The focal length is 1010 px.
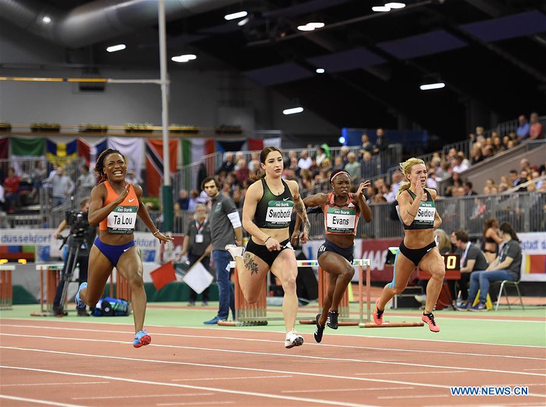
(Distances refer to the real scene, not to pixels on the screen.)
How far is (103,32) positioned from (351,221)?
3315 cm

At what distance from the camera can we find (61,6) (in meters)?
48.0

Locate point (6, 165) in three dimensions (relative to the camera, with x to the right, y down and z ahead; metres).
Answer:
(-10.18, -1.45, 38.75)

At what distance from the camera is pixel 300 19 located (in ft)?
141

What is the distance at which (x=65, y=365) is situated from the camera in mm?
10617

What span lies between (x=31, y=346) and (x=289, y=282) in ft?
13.5

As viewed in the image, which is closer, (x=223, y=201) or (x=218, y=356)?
(x=218, y=356)

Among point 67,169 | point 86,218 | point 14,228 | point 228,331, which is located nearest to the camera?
point 228,331

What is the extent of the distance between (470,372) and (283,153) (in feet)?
104

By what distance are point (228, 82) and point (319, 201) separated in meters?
38.7

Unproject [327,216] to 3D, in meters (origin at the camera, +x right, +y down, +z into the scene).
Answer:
(0.71, 0.17, 13.08)

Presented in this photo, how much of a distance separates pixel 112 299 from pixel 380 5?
23.4m

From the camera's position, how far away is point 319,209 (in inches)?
534

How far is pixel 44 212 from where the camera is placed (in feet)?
104

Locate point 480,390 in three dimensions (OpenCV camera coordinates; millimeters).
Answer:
(1645, 1483, 8039)

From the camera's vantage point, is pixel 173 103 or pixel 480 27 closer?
pixel 480 27

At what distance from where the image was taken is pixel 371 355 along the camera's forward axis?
11328 mm

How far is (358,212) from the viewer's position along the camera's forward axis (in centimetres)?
1314

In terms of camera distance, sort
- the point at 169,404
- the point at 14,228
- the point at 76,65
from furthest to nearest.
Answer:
the point at 76,65 > the point at 14,228 > the point at 169,404

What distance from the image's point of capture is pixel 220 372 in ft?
32.0

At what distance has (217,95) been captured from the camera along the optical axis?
51.6m

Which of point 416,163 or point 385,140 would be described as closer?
point 416,163

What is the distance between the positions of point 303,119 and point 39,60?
1371cm
